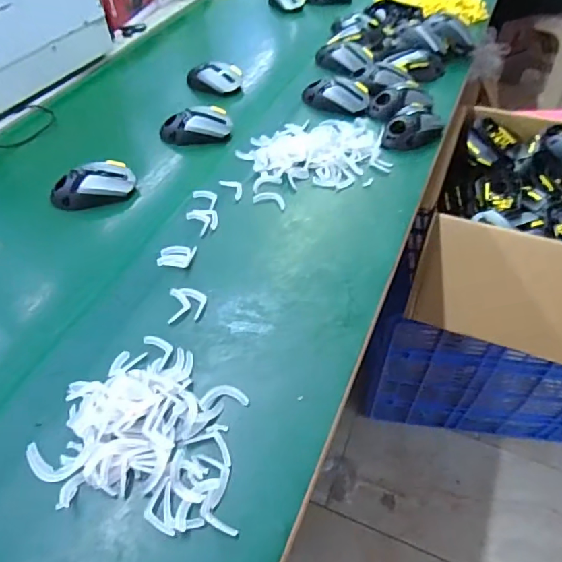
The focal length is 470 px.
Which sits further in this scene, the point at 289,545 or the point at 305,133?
the point at 305,133

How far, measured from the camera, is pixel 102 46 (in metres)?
0.937

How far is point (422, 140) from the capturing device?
736 mm

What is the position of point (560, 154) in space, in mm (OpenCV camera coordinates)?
(495, -224, 827)

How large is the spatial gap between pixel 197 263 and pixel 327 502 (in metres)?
0.705

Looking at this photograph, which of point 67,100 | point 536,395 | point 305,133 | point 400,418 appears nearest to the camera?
point 305,133

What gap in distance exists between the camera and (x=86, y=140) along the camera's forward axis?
35.32 inches

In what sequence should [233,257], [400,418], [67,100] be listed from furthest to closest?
[400,418] > [67,100] > [233,257]

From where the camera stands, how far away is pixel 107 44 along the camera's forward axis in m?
0.945

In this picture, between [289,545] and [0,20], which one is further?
[0,20]

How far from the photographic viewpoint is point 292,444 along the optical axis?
1.401 feet

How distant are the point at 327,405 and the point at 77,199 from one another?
1.474 ft

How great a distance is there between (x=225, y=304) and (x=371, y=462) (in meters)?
0.739

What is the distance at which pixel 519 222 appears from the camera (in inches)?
31.56

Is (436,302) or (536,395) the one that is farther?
(536,395)

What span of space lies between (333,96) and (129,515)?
0.683m

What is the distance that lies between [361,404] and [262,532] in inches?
32.12

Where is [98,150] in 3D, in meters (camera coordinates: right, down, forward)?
(-0.362, -0.259, 0.926)

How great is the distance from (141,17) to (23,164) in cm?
55.0

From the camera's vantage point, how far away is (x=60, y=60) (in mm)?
869

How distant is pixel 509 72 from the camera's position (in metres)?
2.380

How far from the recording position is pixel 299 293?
545mm

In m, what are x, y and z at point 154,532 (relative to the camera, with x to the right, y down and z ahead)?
(-0.102, 0.204, 0.378)
